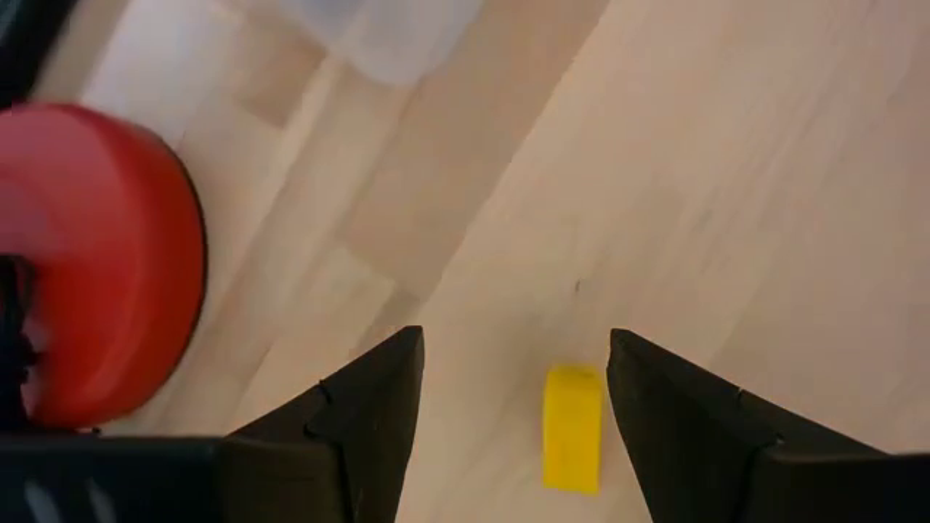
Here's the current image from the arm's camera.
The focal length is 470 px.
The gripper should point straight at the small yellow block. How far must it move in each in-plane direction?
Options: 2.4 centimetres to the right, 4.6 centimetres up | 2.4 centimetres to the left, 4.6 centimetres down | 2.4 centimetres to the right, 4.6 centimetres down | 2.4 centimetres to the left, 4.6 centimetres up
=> 2.4 centimetres to the right, 4.6 centimetres down
